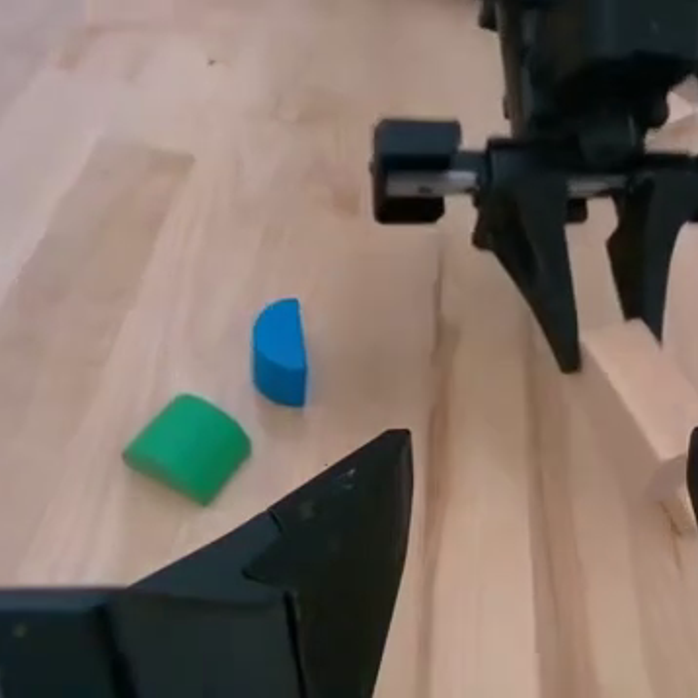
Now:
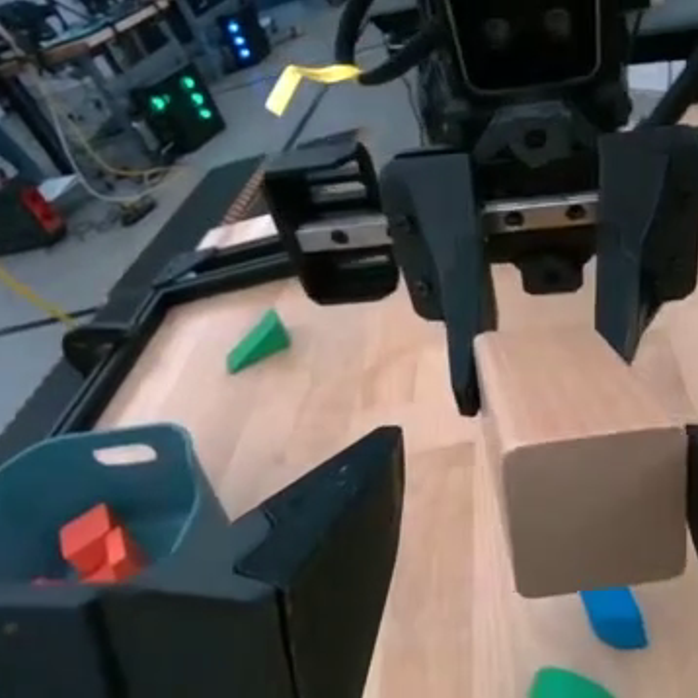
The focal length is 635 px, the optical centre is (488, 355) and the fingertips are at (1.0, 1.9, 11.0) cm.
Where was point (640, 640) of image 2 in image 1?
[298, 398]
